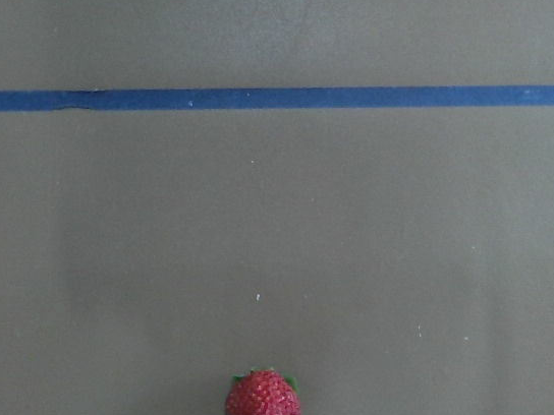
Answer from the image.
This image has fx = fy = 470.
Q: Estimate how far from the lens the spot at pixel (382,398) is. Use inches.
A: About 8.8 in.
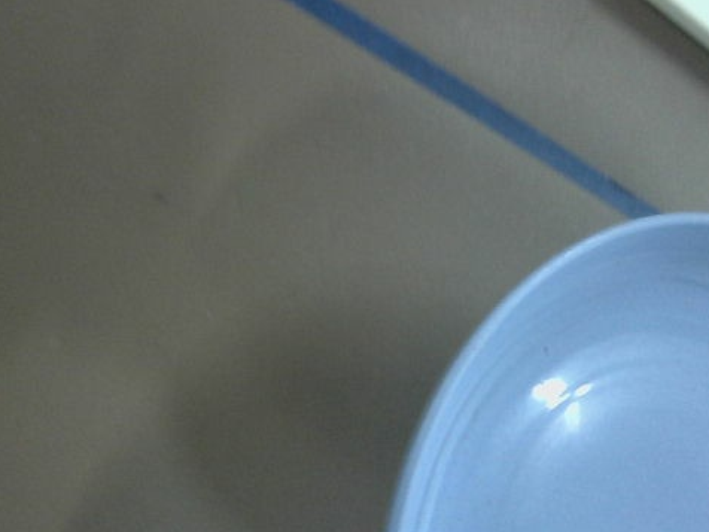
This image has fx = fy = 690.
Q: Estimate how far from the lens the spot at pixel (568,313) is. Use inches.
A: About 7.5 in.
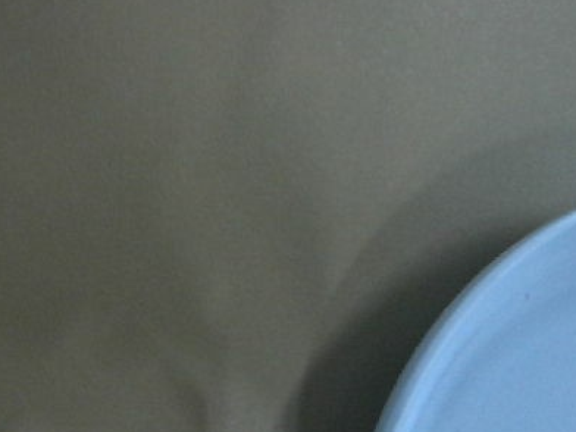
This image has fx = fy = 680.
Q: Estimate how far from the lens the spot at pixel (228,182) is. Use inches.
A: About 6.7 in.
